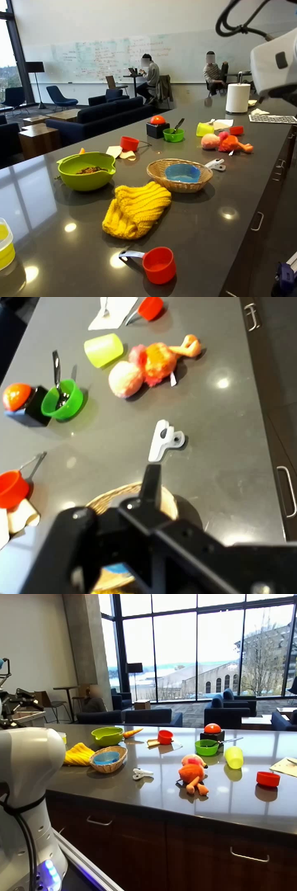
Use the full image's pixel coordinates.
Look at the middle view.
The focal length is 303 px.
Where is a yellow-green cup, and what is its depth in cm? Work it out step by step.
Pixel: (103, 350)
Edge pixels: (87, 357), (120, 341)
Size in pixels = √((120 − 87)² + (357 − 341)²) = 37 px
Physical size ≈ 10.0 cm
Distance from the camera = focal length × physical size ÷ size in pixels = 303 × 10.0 ÷ 37 = 81.9 cm
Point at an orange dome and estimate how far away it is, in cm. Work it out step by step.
Pixel: (16, 397)
Edge pixels: (4, 408), (25, 383)
Size in pixels = √((25 − 4)² + (408 − 383)²) = 33 px
Physical size ≈ 8.4 cm
Distance from the camera = focal length × physical size ÷ size in pixels = 303 × 8.4 ÷ 33 = 77.1 cm
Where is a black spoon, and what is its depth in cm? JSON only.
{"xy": [56, 367], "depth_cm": 84.8}
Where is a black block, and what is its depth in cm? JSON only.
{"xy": [33, 410], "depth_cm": 79.6}
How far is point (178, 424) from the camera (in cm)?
61.2
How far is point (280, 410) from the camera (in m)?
1.543
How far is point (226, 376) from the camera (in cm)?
60.8
